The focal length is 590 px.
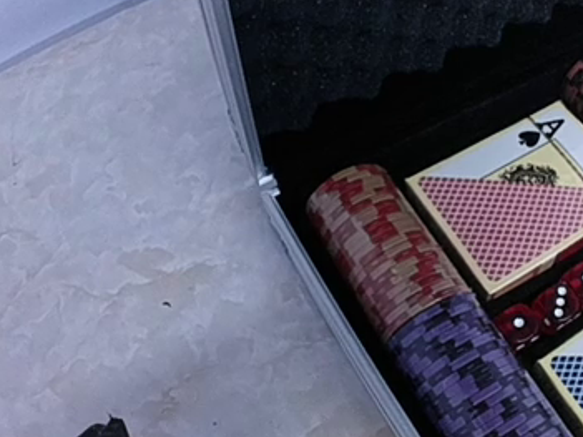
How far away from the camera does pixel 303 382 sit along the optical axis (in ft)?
0.781

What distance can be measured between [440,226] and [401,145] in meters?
0.039

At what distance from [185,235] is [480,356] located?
0.507ft

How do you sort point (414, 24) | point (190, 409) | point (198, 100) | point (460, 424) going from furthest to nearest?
1. point (198, 100)
2. point (190, 409)
3. point (414, 24)
4. point (460, 424)

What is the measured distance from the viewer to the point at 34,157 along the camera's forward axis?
32.7 centimetres

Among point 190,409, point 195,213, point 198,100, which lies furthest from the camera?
point 198,100

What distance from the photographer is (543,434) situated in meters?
0.170

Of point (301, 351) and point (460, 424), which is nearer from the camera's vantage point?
point (460, 424)

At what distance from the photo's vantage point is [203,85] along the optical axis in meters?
0.336

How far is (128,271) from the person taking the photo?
0.910ft

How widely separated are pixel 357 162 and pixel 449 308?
77mm

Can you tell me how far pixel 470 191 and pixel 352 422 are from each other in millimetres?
109

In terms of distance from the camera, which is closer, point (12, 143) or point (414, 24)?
point (414, 24)

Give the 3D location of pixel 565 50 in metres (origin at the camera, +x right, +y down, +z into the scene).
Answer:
(0.134, -0.082, 0.258)

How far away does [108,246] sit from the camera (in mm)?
287

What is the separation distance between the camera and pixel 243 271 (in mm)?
269

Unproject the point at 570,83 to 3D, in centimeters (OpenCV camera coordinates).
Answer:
(13.4, -6.4, 25.5)

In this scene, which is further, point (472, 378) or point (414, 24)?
point (414, 24)

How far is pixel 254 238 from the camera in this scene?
277 mm

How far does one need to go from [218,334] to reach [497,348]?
12.1cm

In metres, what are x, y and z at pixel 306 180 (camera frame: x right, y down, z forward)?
(0.006, -0.016, 0.246)

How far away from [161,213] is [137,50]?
0.130 meters

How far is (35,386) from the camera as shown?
0.253 meters
